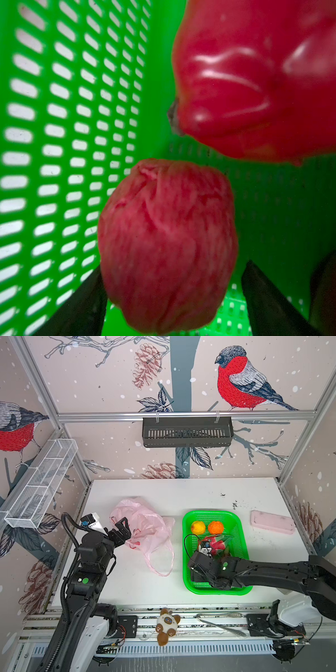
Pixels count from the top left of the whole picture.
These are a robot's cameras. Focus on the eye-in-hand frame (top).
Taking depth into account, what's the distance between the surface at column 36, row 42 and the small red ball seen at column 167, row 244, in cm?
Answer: ~7.9 centimetres
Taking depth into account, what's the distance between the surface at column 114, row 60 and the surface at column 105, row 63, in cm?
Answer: ~0.7 centimetres
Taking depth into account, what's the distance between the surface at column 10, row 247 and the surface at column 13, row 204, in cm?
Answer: ~1.4 centimetres
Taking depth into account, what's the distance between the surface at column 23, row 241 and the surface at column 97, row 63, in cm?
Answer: ~7.5 centimetres
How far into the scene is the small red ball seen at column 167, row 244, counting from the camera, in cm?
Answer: ~6.9 centimetres
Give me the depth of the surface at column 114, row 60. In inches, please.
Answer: ~3.9 inches
